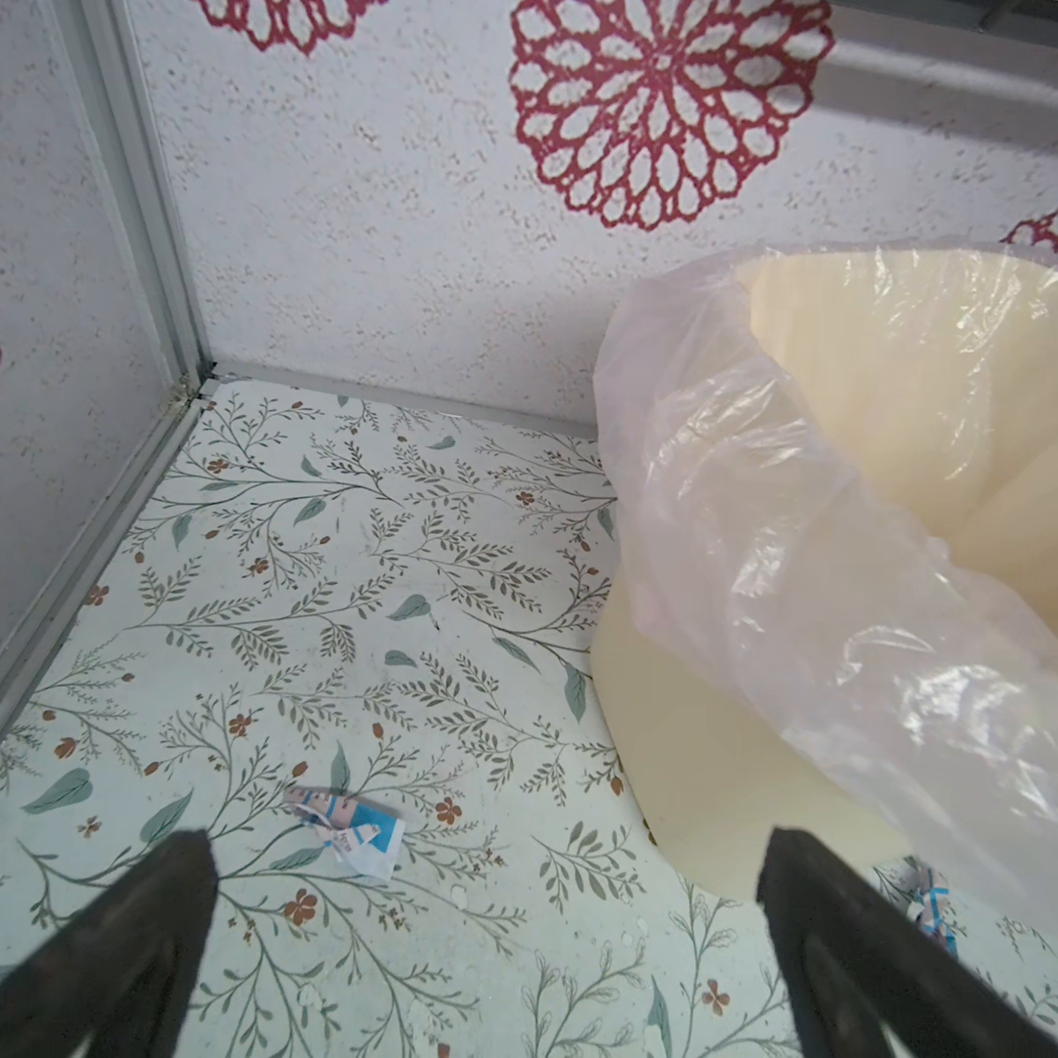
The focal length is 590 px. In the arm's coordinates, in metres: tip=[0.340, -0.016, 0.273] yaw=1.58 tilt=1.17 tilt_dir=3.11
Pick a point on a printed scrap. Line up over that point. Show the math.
Printed scrap: at (347, 825)
Where the gripper would land: (421, 1006)
Gap right in the picture: about -0.047 m
Gap up in the picture: about 0.076 m
Picture right, in the arm's axes = (cos(yaw), sin(yaw)) = (cos(1.58), sin(1.58)) = (-0.009, 1.000)
Picture up, in the arm's axes = (-sin(yaw), cos(yaw)) = (-1.000, -0.009)
Move = gap right * picture right + gap up * picture up = -0.047 * (-0.009, 1.000) + 0.076 * (-1.000, -0.009) = (-0.076, -0.048) m
New position = tip + move = (0.340, -0.016) + (-0.076, -0.048) = (0.264, -0.064) m
Length of the move = sqrt((-0.076)^2 + (-0.048)^2) = 0.090 m
Lined up before moving (within 0.02 m)? 0.090 >= 0.02, so no
